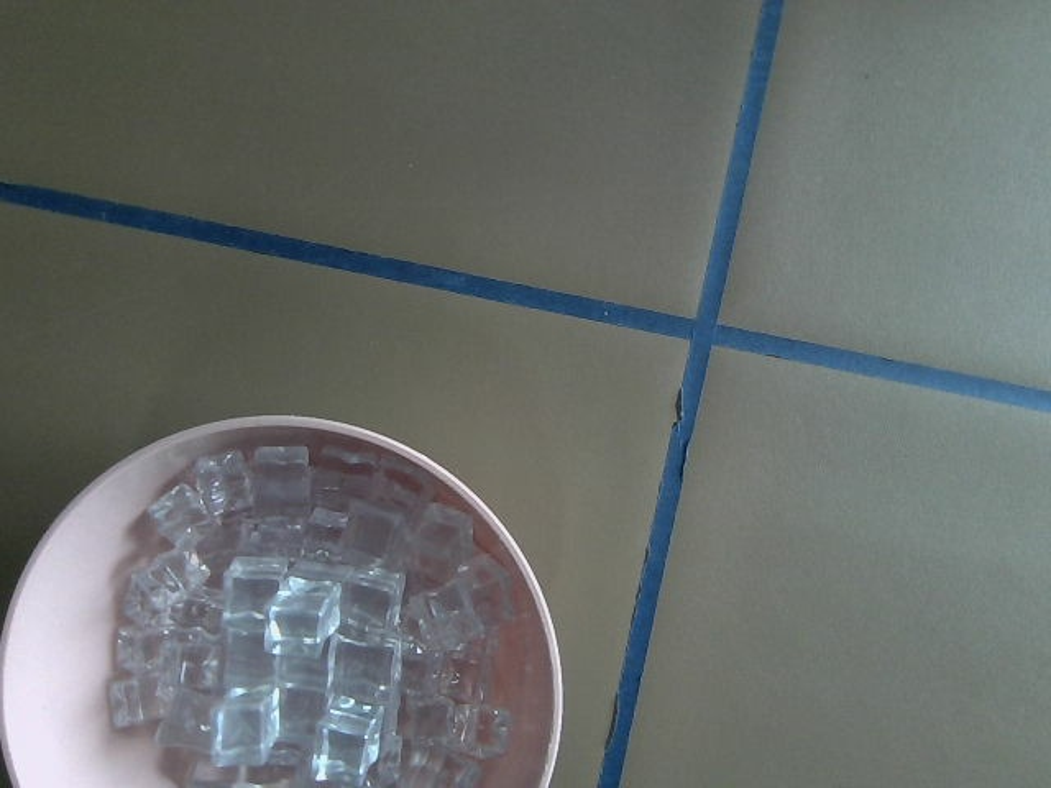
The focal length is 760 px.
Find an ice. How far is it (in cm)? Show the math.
Position in the image: (247, 723)
Opposite edges: (214, 726), (278, 726)
Span in the image = 278 - 214 = 64 px
Physical span: about 2.7 cm
Distance from the camera = focal length * physical span / span in the image = 760 * 2.7 / 64 = 32.1 cm
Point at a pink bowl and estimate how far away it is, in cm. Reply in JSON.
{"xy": [56, 647], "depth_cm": 29.3}
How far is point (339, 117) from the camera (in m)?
0.36
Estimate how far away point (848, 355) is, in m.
0.37
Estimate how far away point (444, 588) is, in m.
0.32
